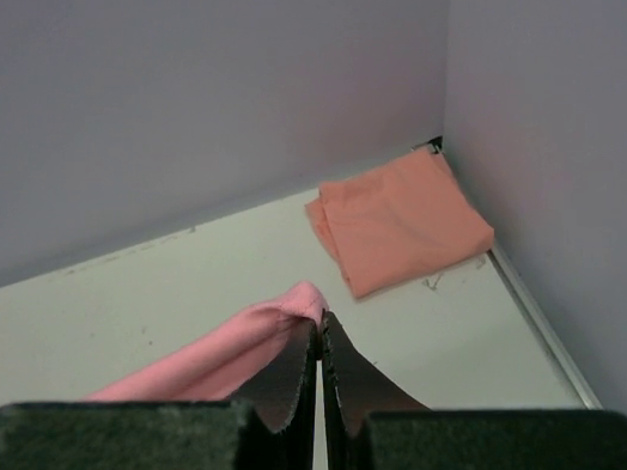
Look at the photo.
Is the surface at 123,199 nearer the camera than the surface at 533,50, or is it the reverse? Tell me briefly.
Looks like the surface at 533,50.
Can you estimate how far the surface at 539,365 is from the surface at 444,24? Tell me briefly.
It's about 0.504 m.
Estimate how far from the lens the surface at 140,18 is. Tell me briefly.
I'd say 0.598 m.
